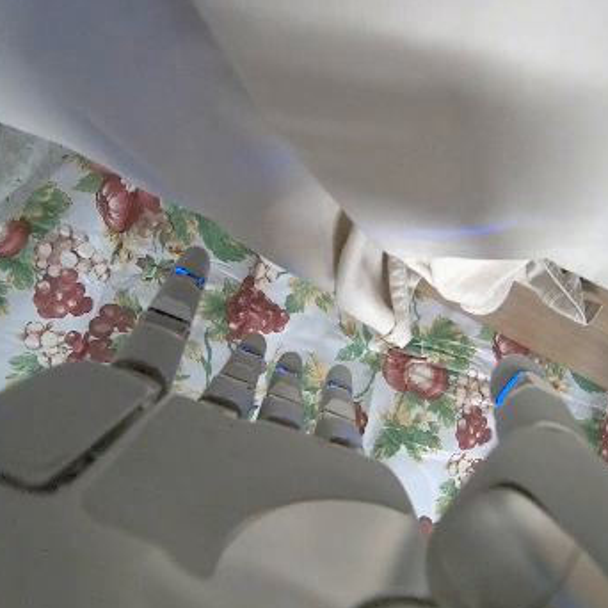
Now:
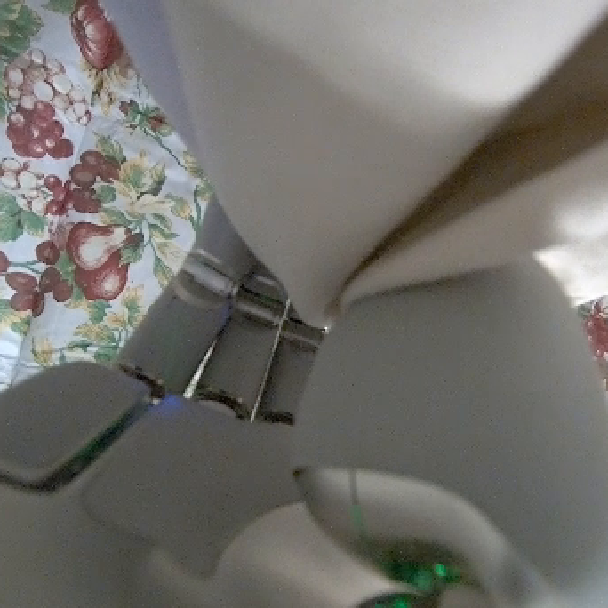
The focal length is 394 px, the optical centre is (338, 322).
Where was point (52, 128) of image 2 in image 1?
[74, 290]
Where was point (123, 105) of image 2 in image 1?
[140, 261]
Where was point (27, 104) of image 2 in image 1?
[53, 272]
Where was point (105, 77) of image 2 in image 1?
[125, 238]
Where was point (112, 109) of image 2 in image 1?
[130, 265]
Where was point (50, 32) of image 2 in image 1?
[77, 209]
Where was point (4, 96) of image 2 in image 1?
[33, 268]
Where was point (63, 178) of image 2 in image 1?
[82, 332]
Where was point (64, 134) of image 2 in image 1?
[86, 293]
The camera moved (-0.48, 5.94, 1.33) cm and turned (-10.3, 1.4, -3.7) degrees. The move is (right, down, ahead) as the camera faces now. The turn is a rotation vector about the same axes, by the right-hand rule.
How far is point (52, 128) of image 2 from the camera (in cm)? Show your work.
Same point in image 1: (74, 290)
Lens distortion: small, but non-square pixels can throw off triangulation
Depth ≈ 44.5 cm
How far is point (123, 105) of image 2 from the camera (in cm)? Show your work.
Same point in image 1: (140, 261)
Lens distortion: small, but non-square pixels can throw off triangulation
Depth ≈ 47.5 cm
